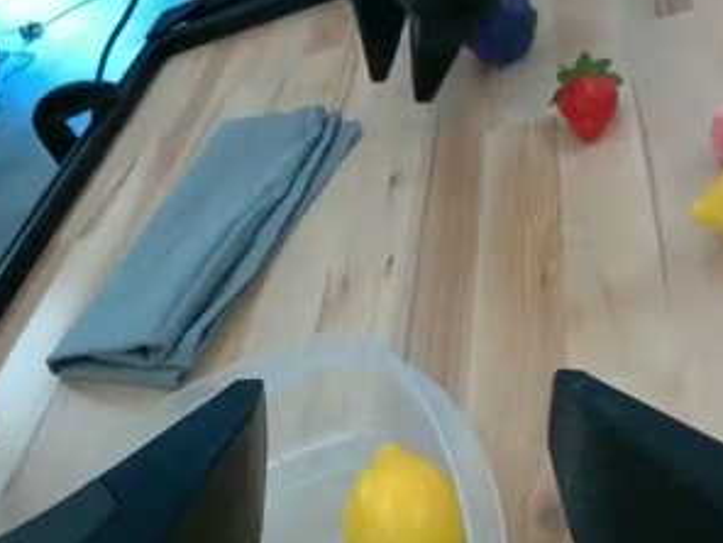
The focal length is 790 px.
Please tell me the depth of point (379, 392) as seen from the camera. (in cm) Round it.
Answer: Approximately 36 centimetres.
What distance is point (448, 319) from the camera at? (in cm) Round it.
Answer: Approximately 39 centimetres.
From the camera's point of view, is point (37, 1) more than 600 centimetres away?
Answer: No.
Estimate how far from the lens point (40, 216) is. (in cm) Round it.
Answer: Approximately 63 centimetres.
